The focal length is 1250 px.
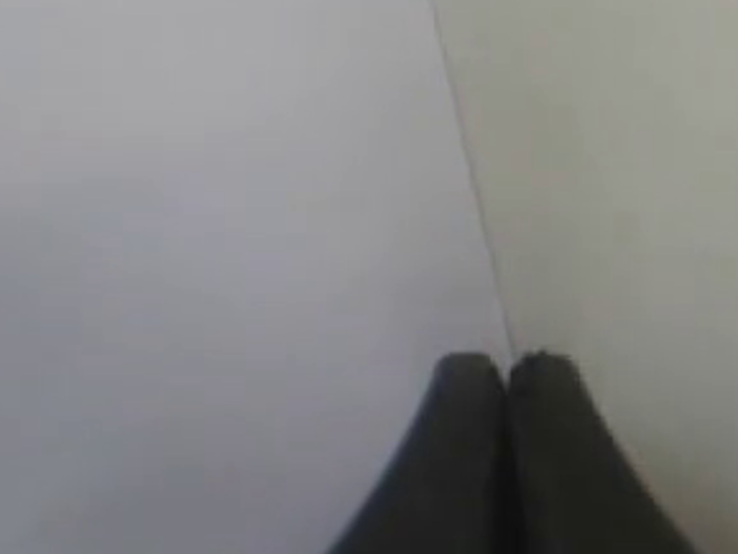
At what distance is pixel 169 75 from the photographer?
136 millimetres

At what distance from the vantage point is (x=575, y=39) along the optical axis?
0.435ft

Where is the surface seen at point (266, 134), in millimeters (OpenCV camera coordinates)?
(-11, -15, 135)

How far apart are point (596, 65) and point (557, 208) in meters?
0.016

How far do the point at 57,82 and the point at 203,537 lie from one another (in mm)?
50

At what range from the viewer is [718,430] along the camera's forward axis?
0.129 meters

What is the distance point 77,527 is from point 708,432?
64 millimetres

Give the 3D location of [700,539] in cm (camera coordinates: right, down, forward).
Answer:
(3.3, 2.6, 12.8)

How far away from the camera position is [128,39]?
0.137 metres

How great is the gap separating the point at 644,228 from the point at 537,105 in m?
0.017

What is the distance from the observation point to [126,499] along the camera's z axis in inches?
5.31

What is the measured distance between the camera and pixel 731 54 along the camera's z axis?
13.0cm

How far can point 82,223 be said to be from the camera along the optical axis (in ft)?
0.448

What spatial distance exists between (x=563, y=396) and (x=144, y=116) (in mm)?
57

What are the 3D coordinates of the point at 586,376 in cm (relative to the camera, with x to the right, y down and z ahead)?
(2.2, 1.0, 13.0)

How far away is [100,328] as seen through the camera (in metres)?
0.136

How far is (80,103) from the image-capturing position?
0.137m

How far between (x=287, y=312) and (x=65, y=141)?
0.030 m
